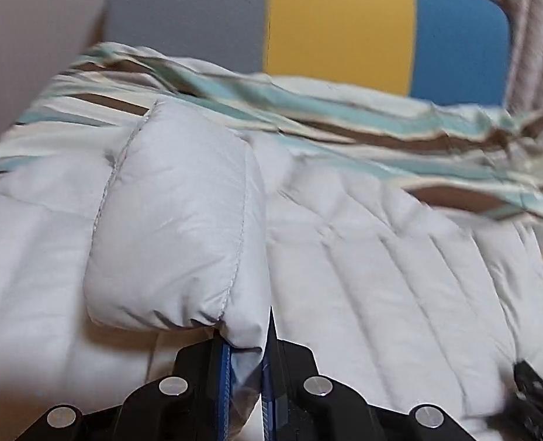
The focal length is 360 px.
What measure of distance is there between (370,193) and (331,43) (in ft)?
1.98

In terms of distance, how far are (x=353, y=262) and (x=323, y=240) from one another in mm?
29

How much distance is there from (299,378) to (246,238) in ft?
0.15

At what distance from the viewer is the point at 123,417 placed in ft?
0.20

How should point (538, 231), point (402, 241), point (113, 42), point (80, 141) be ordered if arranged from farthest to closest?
point (113, 42)
point (80, 141)
point (538, 231)
point (402, 241)

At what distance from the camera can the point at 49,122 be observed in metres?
0.46

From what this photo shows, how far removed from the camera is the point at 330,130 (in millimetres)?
737

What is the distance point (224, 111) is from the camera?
0.64 metres

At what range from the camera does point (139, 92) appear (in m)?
0.59

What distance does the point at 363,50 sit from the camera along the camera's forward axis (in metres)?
0.80

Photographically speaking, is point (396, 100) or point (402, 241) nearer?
point (402, 241)

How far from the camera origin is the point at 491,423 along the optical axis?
0.531 feet

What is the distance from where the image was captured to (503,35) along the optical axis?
841 mm

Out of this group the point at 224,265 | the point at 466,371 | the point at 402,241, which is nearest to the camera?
the point at 224,265

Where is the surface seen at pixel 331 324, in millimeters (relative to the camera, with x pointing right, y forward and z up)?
(36, 206, -61)

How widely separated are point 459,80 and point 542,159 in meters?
0.32

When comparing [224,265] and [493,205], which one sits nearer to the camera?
[224,265]

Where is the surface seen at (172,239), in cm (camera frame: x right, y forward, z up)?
(-2.8, 10.0, -0.5)

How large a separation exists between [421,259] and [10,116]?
1.45 m

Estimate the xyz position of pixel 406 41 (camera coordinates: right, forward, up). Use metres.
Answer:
(0.353, 0.801, 0.456)

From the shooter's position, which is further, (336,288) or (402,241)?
(402,241)

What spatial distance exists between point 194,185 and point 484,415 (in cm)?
20.6

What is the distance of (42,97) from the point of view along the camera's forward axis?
53.5 cm
